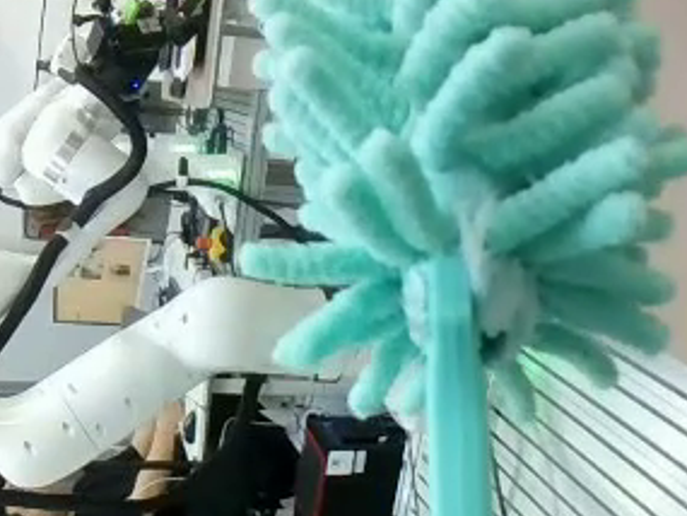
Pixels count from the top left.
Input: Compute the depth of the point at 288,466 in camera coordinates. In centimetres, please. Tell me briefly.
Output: Roughly 264.3 cm from the viewpoint.
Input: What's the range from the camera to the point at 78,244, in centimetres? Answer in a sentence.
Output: Its depth is about 107.6 cm.
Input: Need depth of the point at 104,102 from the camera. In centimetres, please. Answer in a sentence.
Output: It's about 104.9 cm away.
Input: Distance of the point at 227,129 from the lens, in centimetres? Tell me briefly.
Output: Estimated at 254.8 cm.
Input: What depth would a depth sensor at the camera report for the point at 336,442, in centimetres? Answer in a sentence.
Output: It's roughly 232.0 cm from the lens.
